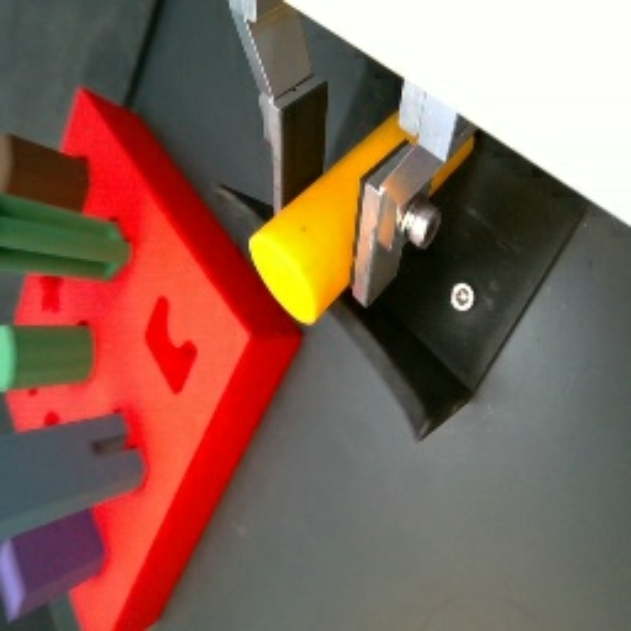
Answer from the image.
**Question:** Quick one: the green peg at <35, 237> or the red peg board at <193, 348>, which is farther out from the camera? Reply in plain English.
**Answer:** It would be the red peg board.

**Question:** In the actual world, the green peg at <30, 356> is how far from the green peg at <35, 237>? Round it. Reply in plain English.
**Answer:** About 3 in.

